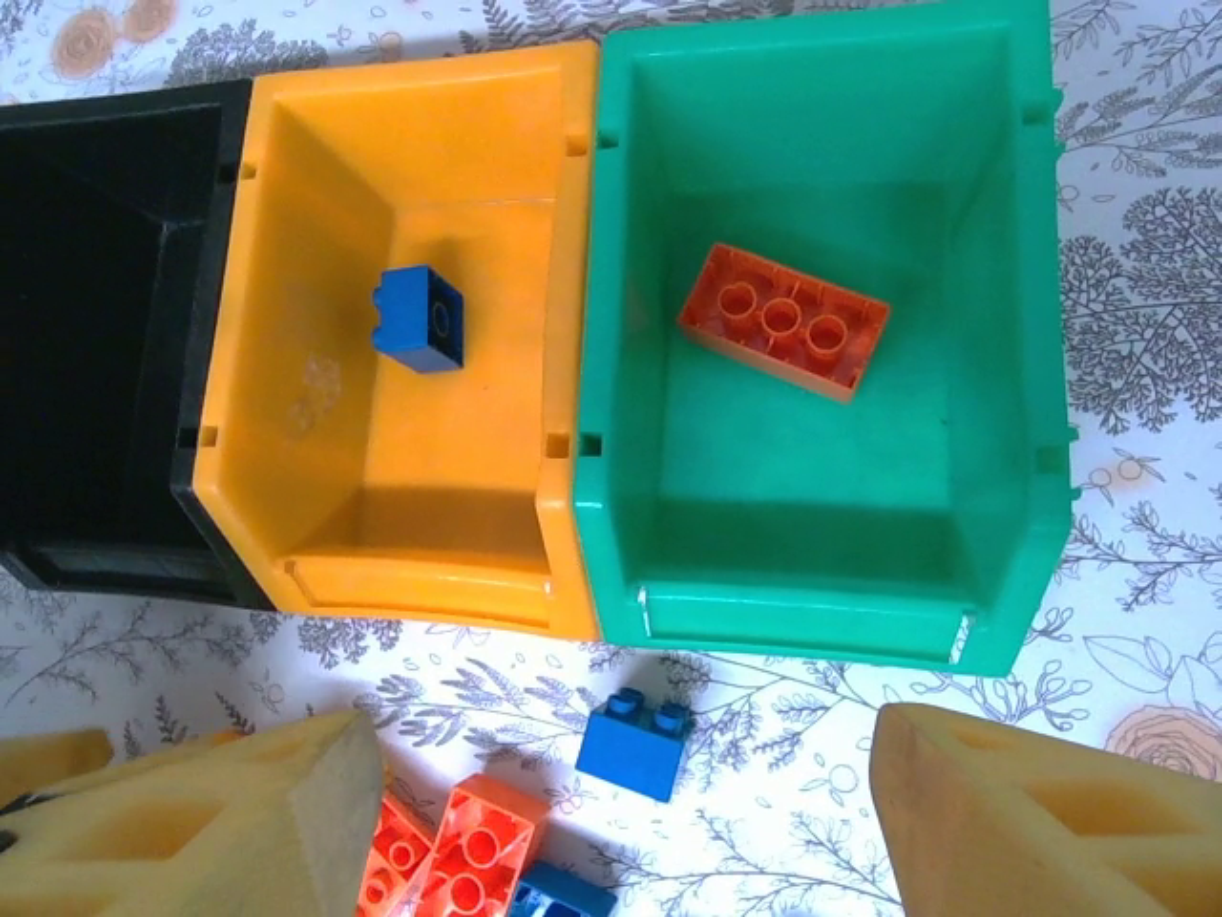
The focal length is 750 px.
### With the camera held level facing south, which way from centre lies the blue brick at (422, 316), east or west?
east

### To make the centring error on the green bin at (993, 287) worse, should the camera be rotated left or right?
left

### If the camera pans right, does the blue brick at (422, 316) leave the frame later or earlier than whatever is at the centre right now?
earlier

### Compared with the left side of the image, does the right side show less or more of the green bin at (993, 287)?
more

